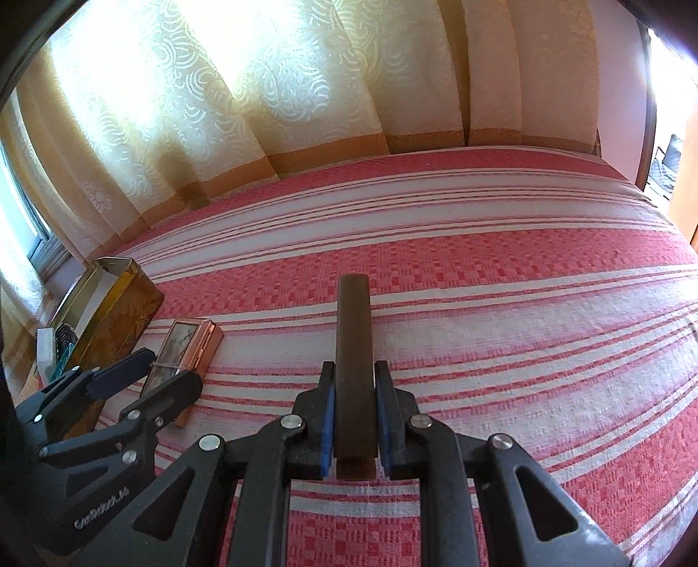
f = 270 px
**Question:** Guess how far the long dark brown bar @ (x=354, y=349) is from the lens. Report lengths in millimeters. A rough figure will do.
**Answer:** 111 mm

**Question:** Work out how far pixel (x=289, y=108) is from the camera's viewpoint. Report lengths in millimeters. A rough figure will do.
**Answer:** 252 mm

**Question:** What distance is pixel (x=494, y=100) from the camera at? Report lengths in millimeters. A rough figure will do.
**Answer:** 224 mm

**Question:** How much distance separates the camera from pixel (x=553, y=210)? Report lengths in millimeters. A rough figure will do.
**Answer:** 181 mm

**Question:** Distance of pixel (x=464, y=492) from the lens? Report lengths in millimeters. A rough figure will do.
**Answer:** 47 mm

